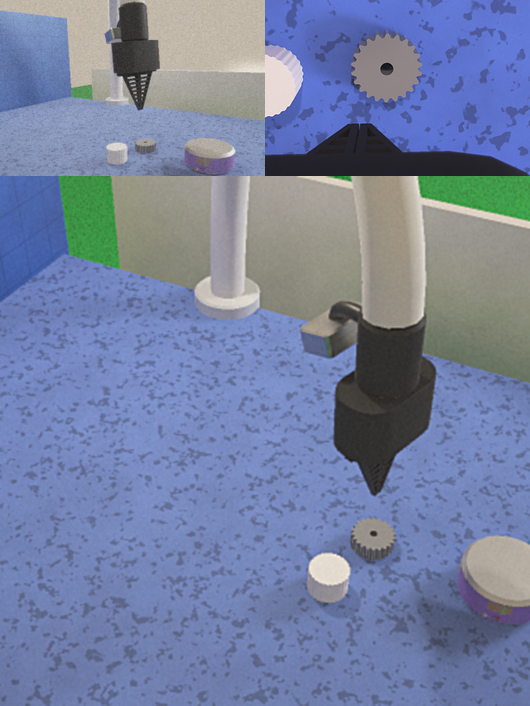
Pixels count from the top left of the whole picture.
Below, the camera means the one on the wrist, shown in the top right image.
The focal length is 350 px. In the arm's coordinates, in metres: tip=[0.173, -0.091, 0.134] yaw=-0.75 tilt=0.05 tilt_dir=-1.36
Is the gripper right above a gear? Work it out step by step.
Gear: pixel (390, 76)
Where the gripper would land: (361, 78)
Gap right in the image: about 0.018 m
Gap up in the image: about 0.000 m
Image right, in the arm's axes = (cos(yaw), sin(yaw)) = (cos(-0.75), sin(-0.75)) = (0.732, -0.682)
Image up, in the arm's axes = (-sin(yaw), cos(yaw)) = (0.682, 0.732)
Move = gap right * image right + gap up * image up = 0.018 * (0.732, -0.682) + 0.000 * (0.682, 0.732) = (0.013, -0.012) m
Goal = tip + move = (0.173, -0.091) + (0.013, -0.012) = (0.186, -0.103) m
Distance to move = sqrt(0.013^2 + (-0.012)^2) = 0.018 m
Lined up (within 0.02 m)? 0.018 < 0.02, so yes
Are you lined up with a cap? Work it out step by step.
Cap: pixel (265, 81)
Where the gripper would land: (361, 78)
Gap right in the image: about -0.055 m
Gap up in the image: about 0.003 m
Image right, in the arm's axes = (cos(yaw), sin(yaw)) = (cos(-0.75), sin(-0.75)) = (0.732, -0.682)
Image up, in the arm's axes = (-sin(yaw), cos(yaw)) = (0.682, 0.732)
Move = gap right * image right + gap up * image up = -0.055 * (0.732, -0.682) + 0.003 * (0.682, 0.732) = (-0.038, 0.040) m
Goal = tip + move = (0.173, -0.091) + (-0.038, 0.040) = (0.135, -0.051) m
Distance to move = sqrt((-0.038)^2 + 0.040^2) = 0.055 m
Lined up (within 0.02 m)? 0.055 >= 0.02, so no
